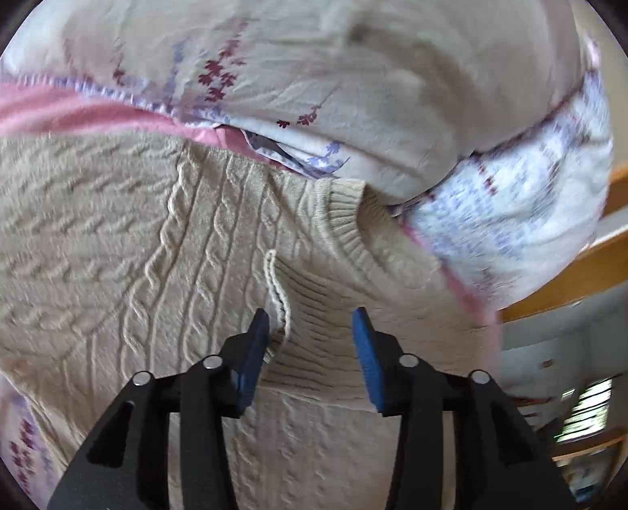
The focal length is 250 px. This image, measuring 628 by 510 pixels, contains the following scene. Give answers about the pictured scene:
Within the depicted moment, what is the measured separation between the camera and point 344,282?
0.623 feet

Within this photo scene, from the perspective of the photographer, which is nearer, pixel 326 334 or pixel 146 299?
pixel 146 299

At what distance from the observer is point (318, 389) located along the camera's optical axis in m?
0.142

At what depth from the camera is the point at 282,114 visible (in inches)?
5.14

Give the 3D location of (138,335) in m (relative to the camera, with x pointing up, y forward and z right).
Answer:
(-0.039, 0.093, -0.084)

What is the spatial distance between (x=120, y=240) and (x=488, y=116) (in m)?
0.253

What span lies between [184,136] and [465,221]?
10.68 inches

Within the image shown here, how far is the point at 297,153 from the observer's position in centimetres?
17.3

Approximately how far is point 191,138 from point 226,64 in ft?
0.213

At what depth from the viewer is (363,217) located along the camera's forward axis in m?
0.213

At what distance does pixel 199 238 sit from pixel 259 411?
0.104 m

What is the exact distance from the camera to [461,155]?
0.657 ft

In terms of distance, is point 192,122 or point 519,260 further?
point 519,260

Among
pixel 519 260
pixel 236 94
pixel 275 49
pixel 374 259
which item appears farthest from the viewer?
pixel 519 260

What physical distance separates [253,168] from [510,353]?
5041 mm

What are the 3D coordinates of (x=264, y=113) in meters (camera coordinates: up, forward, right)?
(0.087, 0.132, -0.030)

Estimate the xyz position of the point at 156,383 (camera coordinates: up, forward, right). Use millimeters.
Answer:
(-44, 64, -54)

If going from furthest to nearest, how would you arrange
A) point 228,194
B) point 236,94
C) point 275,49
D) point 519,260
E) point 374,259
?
point 519,260 → point 374,259 → point 228,194 → point 236,94 → point 275,49

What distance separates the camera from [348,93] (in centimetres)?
11.3

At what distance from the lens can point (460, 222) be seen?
234 millimetres

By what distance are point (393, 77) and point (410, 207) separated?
0.171m

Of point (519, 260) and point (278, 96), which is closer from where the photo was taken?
point (278, 96)

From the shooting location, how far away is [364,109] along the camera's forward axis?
0.123 meters
